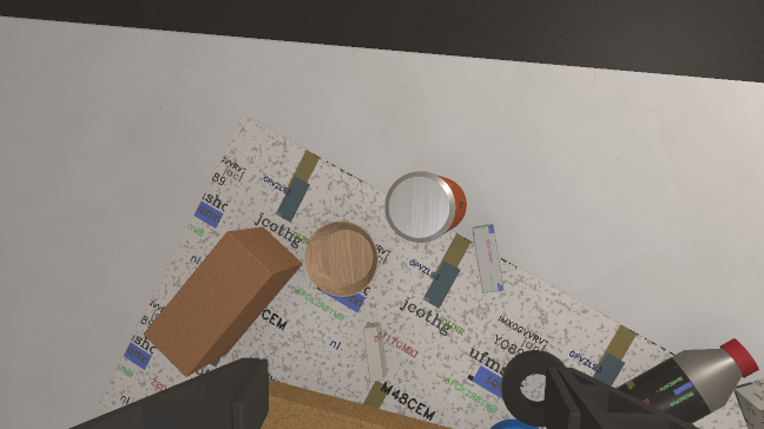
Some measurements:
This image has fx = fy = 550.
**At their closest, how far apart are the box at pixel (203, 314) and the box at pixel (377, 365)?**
9 centimetres

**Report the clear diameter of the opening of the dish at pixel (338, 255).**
7 centimetres

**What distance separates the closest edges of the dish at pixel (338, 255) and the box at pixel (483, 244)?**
9 centimetres

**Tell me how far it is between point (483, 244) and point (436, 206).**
11 centimetres

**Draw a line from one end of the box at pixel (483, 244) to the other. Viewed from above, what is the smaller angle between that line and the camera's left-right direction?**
81 degrees

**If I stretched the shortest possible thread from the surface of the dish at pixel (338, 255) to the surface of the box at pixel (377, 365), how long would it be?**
3 centimetres

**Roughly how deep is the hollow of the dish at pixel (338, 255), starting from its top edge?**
2 centimetres

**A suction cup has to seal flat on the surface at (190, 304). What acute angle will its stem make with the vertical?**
0 degrees

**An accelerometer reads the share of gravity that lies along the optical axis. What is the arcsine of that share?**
77 degrees

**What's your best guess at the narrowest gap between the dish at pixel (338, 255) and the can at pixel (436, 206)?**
4 centimetres

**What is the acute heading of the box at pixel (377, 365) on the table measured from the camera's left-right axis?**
82 degrees

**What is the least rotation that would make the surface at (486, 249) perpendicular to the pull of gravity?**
0 degrees

